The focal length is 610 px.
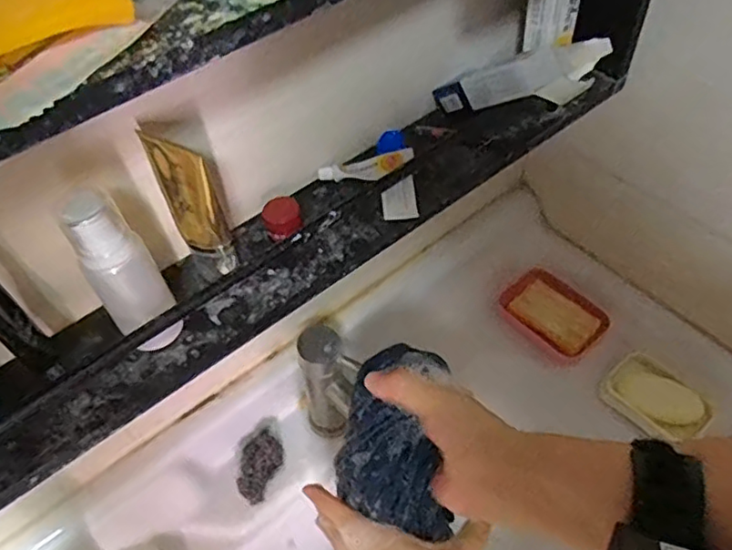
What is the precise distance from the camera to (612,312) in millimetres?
795

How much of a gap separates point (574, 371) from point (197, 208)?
21.17 inches

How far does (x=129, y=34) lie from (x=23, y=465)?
299 mm

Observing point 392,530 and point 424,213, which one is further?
point 424,213

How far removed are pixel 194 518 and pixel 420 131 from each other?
48.9cm

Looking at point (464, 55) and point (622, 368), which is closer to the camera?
point (464, 55)

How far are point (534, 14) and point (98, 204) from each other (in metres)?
0.437

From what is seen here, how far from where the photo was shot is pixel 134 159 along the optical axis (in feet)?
1.409

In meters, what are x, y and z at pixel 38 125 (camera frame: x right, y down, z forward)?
(-0.146, -0.067, 0.271)

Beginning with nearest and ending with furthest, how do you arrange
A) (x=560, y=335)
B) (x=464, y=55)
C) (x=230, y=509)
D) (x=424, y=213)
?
(x=424, y=213)
(x=464, y=55)
(x=230, y=509)
(x=560, y=335)

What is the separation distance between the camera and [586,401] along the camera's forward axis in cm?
75.4

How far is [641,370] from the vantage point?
0.751 meters

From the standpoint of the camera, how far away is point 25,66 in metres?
0.291

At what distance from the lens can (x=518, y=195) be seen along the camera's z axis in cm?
85.0

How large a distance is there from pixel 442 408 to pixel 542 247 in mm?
497

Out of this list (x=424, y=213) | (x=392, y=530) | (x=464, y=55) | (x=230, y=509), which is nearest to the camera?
(x=392, y=530)

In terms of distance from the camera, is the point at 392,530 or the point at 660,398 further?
the point at 660,398

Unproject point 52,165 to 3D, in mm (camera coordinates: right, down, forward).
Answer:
(-204, -71, 395)

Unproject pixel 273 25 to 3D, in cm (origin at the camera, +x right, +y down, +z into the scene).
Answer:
(-4.9, -13.1, 31.9)

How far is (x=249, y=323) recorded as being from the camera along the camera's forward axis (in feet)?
1.546

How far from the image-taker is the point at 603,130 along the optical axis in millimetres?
701

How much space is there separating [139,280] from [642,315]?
63.3cm

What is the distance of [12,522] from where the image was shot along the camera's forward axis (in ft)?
1.950
